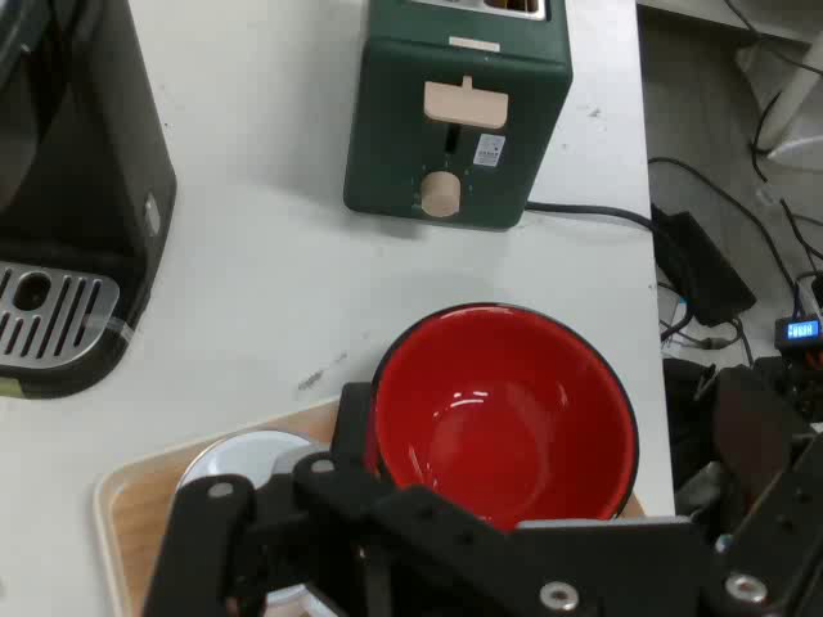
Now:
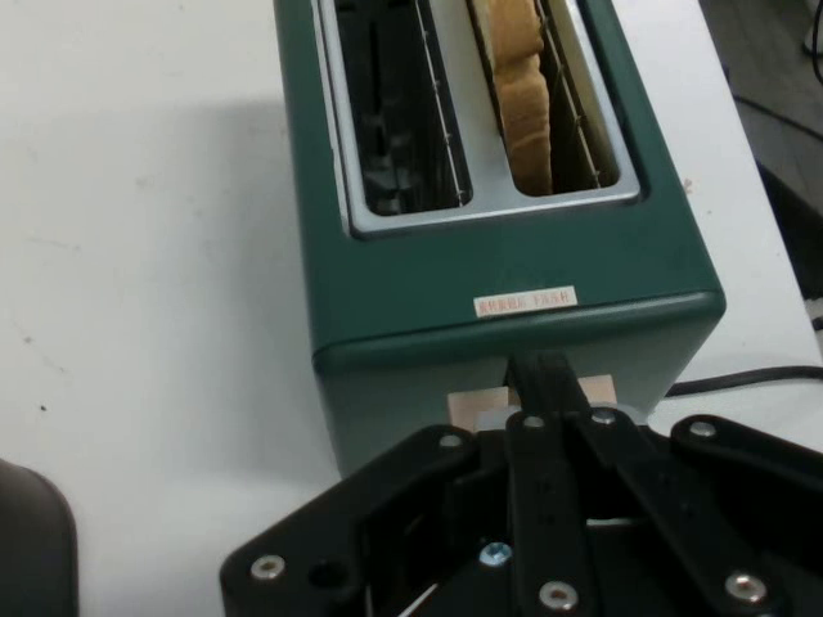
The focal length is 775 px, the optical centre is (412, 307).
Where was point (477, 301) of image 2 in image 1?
[451, 38]
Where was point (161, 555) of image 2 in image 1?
[224, 213]
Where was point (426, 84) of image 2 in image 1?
out of view
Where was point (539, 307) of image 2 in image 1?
[480, 48]
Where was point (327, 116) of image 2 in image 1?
out of view
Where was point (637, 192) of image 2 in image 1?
[543, 17]
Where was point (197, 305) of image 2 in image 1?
[273, 96]
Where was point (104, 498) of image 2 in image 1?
[196, 176]
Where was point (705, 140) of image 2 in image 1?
[614, 91]
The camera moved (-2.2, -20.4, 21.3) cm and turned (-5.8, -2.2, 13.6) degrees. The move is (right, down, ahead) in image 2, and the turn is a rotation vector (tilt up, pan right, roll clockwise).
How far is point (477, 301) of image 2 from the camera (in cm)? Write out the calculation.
In image 1: (451, 38)
Lens distortion: small
With the camera's turn undone = (451, 38) rotated by (5.8, 2.2, -13.6) degrees = (406, -58)
Disparity in y = -58 - 301 = -359 px
Pixels from centre = -58 - 307 = -365 px
Depth = (focal length * move down - pixels from centre * move ahead) / disparity = (775 * (-20.4) - (-365) * 21.3) / (-359) = (-15810 - (-7774.5)) / (-359) = -8035.5 / (-359) = 22.4 cm
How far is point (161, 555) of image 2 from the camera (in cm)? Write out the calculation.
In image 1: (224, 213)
Lens distortion: small
With the camera's turn undone = (224, 213) rotated by (5.8, 2.2, -13.6) degrees = (226, 178)
Disparity in y = 178 - 555 = -377 px
Pixels from centre = 178 - 307 = -129 px
Depth = (focal length * move down - pixels from centre * move ahead) / disparity = (775 * (-20.4) - (-129) * 21.3) / (-377) = (-15810 - (-2747.7)) / (-377) = -13062.3 / (-377) = 34.6 cm
